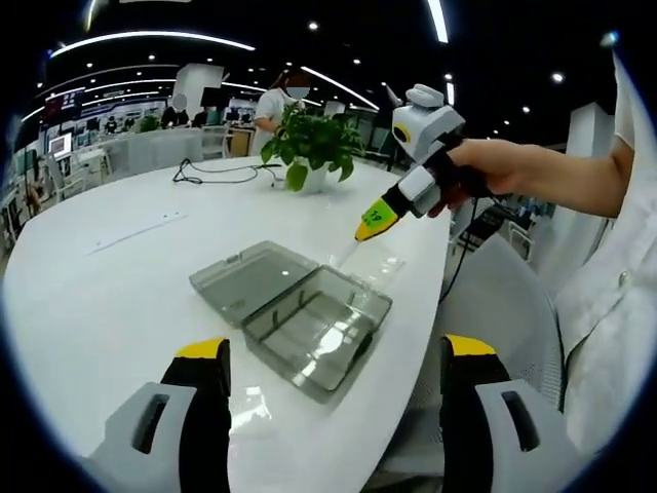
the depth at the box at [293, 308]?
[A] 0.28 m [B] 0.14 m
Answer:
[A] 0.28 m
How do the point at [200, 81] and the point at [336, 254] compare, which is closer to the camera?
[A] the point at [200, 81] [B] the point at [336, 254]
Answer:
[B] the point at [336, 254]
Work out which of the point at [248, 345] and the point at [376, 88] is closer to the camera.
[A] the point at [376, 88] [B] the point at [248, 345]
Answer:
[B] the point at [248, 345]
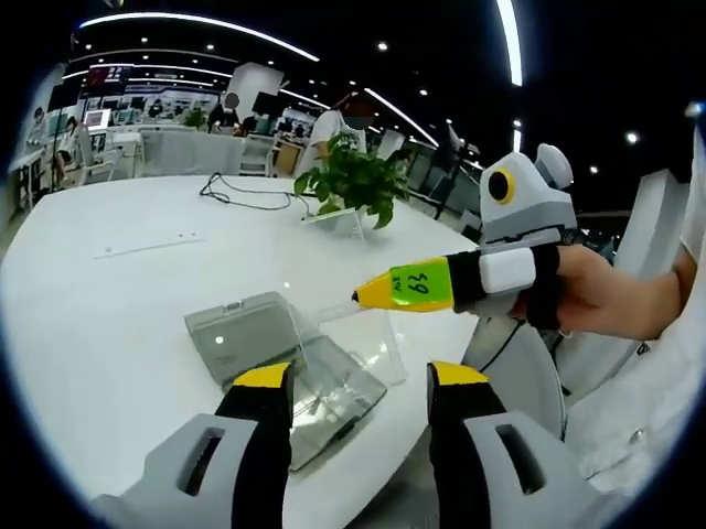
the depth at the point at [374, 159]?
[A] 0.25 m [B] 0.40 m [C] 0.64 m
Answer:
[C] 0.64 m
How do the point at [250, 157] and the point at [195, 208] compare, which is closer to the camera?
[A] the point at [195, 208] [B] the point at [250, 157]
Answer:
[A] the point at [195, 208]
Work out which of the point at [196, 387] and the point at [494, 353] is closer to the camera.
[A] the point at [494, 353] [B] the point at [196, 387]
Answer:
[B] the point at [196, 387]
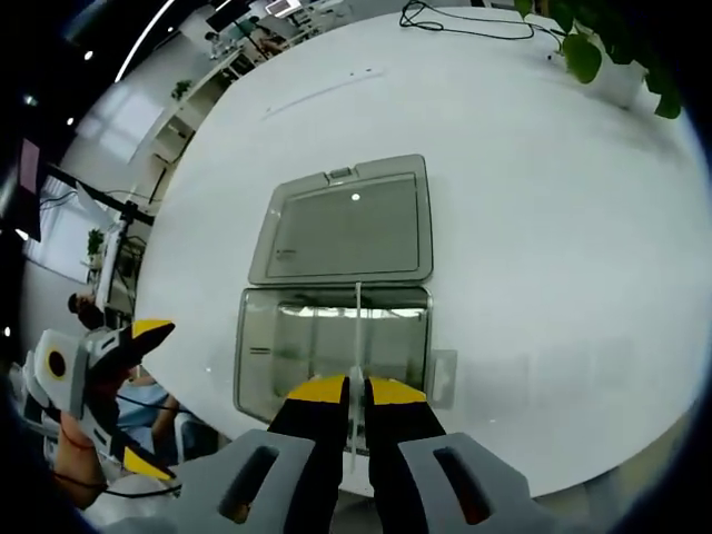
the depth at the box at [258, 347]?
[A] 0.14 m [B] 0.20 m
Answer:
[B] 0.20 m
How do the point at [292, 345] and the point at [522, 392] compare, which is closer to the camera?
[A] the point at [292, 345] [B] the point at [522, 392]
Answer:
[B] the point at [522, 392]
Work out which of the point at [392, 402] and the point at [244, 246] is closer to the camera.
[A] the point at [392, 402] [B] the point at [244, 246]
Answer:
[A] the point at [392, 402]
